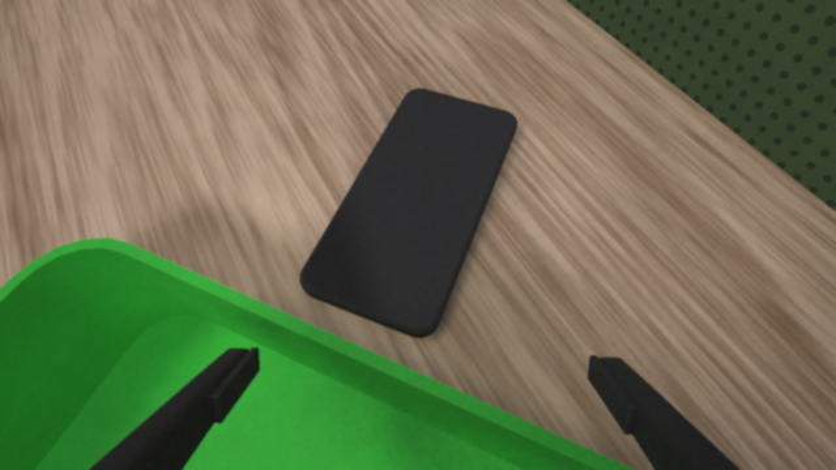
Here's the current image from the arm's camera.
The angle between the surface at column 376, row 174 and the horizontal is 0 deg.
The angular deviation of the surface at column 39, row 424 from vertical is 0 deg.
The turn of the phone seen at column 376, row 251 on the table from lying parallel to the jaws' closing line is 69 deg.
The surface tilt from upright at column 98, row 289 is 0 deg.
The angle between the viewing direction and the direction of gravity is 30 deg.
